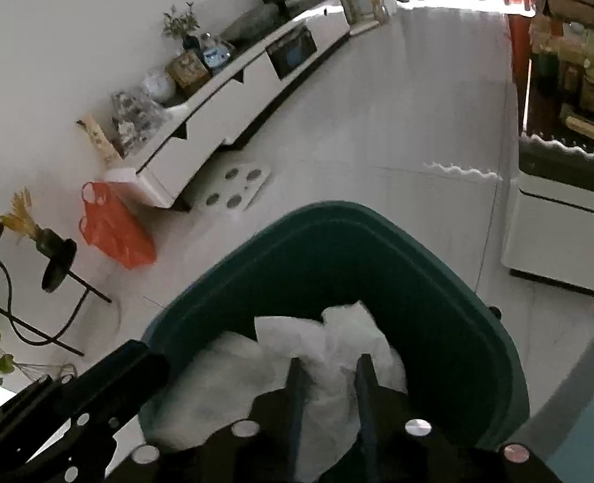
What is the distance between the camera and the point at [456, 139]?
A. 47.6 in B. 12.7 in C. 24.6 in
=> A. 47.6 in
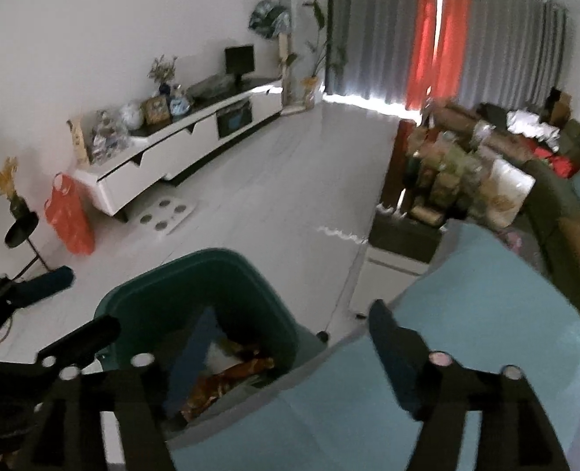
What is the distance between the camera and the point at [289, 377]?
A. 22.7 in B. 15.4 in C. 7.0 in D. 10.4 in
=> C. 7.0 in
